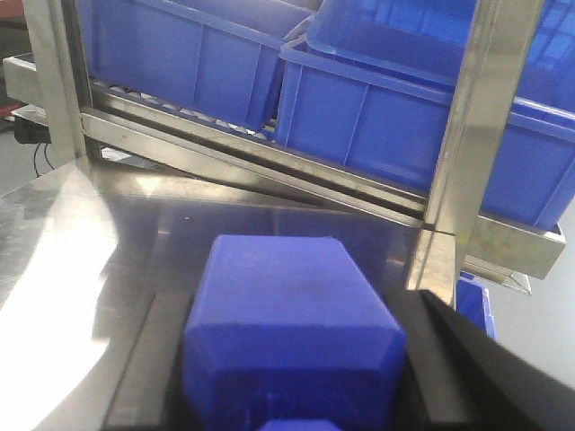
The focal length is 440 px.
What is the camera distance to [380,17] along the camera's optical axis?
2.424ft

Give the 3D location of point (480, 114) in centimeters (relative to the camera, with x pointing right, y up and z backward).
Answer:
(23.3, 10.4, -54.2)

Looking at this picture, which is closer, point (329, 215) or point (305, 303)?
point (305, 303)

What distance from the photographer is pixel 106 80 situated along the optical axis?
812mm

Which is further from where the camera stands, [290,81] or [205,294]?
[290,81]

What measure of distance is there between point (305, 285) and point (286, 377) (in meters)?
0.02

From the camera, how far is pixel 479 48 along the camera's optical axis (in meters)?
0.51

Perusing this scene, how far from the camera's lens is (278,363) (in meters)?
0.08

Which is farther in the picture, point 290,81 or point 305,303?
point 290,81

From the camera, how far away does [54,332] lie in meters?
0.41

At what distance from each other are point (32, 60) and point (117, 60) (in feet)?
0.52

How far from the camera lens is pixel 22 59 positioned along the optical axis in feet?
2.59

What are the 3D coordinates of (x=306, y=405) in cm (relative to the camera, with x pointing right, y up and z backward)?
(0.4, -3.7, -8.0)

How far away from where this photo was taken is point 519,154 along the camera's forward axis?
2.031 feet

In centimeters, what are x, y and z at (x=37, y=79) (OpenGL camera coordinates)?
(-43.3, 21.0, -77.9)

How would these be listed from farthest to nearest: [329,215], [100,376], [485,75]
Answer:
1. [329,215]
2. [485,75]
3. [100,376]

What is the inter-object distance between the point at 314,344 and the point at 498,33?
20.56 inches

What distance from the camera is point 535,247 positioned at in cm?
64.3

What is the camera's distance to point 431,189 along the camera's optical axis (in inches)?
23.93

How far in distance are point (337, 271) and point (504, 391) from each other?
0.04 m

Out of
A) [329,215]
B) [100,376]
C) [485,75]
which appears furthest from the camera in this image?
[329,215]

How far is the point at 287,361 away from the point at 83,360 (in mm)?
372

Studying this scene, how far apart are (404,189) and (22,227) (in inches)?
20.48
